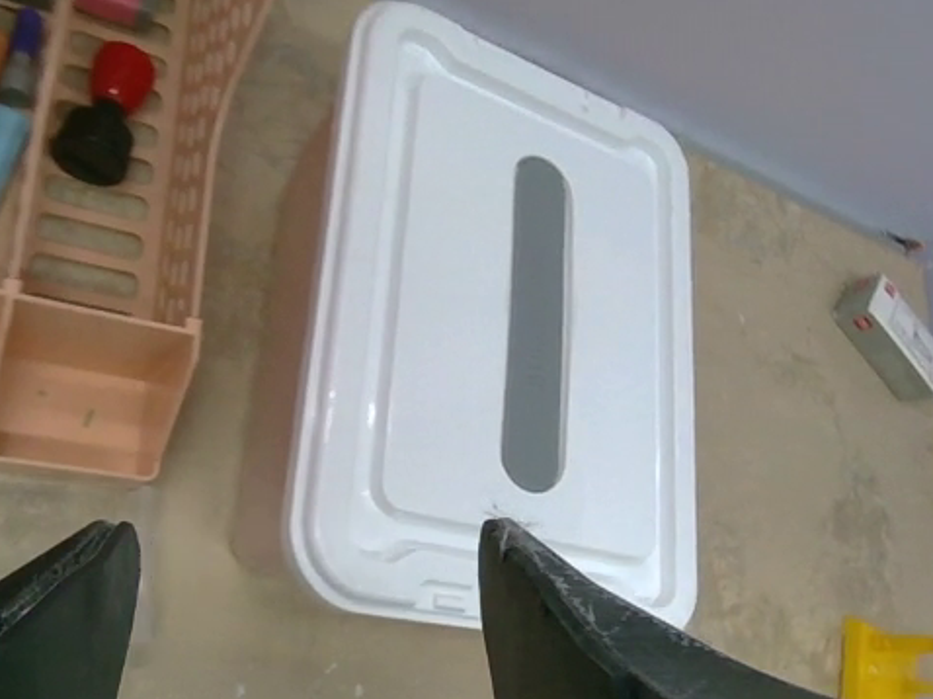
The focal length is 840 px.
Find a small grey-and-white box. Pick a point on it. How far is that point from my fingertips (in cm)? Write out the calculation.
Where the fingertips would meet: at (306, 538), depth ≈ 14.8 cm
Small grey-and-white box: at (891, 334), depth ≈ 75.3 cm
Forward = object depth - fingertip depth = 75.3 - 14.8 = 60.5 cm
Right of the fingertips ≈ 49.8 cm
Down from the fingertips ≈ -8.1 cm
Total distance = √(forward² + right² + down²) = √(60.5² + 49.8² + (-8.1)²) = 78.8 cm
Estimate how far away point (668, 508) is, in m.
0.403
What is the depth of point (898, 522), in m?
0.751
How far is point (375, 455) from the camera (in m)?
0.338
